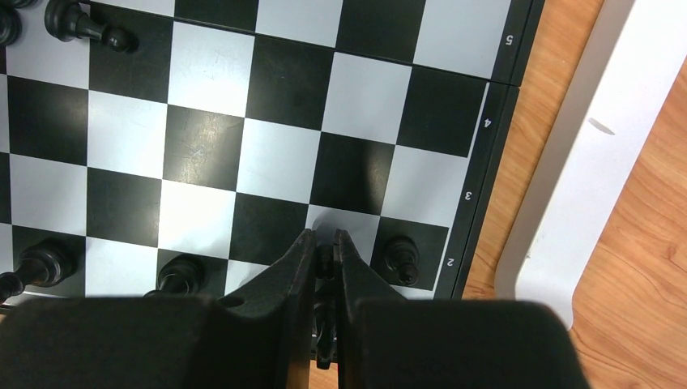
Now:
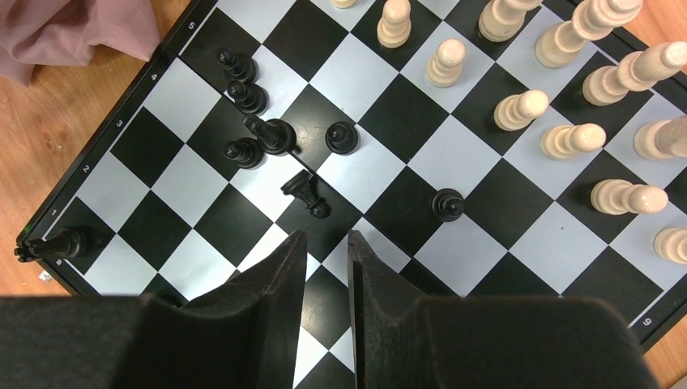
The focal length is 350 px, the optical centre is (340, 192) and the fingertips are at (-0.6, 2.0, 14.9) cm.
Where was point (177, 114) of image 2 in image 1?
out of view
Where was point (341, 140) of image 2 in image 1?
out of view
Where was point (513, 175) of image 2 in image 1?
out of view
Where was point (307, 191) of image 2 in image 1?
[83, 19]
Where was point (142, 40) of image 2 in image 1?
out of view
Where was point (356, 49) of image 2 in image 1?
out of view
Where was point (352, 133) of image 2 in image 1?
out of view
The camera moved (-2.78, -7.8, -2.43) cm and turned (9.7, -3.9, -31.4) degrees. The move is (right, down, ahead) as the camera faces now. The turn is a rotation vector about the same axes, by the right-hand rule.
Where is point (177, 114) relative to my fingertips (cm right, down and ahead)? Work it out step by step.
Same point in image 1: out of view, so can't triangulate
Estimated depth ~ 18.3 cm
Right of the camera = (x - centre x) * depth / focal length = (177 - 340) * 18.3 / 350 = -8.5 cm
Down from the camera = (y - centre y) * depth / focal length = (114 - 192) * 18.3 / 350 = -4.1 cm
From the fingertips = (right, down, depth) - fingertips = (-8.5, -4.1, 18.3) - (-0.6, 2.0, 14.9) = (-7.9, -6.1, 3.4) cm
Between the fingers? no
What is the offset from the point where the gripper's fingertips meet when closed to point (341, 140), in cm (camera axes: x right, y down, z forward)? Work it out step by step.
Same point in image 1: out of view, so can't triangulate
Estimated depth ~ 16.3 cm
Right of the camera = (x - centre x) * depth / focal length = (341 - 340) * 16.3 / 350 = 0.0 cm
Down from the camera = (y - centre y) * depth / focal length = (140 - 192) * 16.3 / 350 = -2.4 cm
From the fingertips = (right, down, depth) - fingertips = (0.0, -2.4, 16.3) - (-0.6, 2.0, 14.9) = (0.6, -4.4, 1.4) cm
Between the fingers? no
